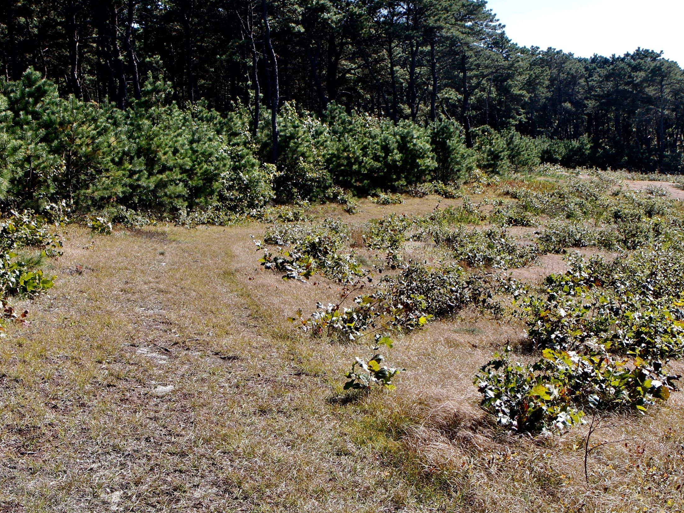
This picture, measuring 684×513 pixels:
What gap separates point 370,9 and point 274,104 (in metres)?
19.5

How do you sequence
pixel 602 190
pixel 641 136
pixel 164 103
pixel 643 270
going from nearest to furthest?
pixel 643 270, pixel 164 103, pixel 602 190, pixel 641 136

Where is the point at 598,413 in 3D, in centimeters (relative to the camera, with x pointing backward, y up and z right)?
(-681, -170, 278)

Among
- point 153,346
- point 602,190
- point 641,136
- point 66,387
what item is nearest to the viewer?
point 66,387

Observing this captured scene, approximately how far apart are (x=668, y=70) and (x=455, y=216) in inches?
2282

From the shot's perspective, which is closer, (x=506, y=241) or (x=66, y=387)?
(x=66, y=387)

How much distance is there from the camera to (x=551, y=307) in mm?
9651

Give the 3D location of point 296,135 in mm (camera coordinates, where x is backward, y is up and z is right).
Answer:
(-27150, 5680, -2176)

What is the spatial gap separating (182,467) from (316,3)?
35627 mm

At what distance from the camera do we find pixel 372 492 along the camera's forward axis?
487 centimetres

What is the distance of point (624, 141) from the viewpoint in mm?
75321

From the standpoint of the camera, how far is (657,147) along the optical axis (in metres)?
76.5

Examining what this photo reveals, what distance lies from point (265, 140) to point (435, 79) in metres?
20.3

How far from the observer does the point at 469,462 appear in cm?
529

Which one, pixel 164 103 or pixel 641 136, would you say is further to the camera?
pixel 641 136

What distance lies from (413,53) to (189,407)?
43.4m

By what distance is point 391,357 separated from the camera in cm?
828

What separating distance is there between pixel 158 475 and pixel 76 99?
13.3 metres

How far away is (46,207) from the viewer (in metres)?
13.9

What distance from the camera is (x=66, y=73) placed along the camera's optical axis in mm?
42911

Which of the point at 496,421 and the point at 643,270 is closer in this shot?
the point at 496,421

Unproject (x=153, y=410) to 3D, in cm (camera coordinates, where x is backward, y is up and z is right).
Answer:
(-598, -154, -191)

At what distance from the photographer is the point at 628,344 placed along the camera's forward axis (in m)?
7.99
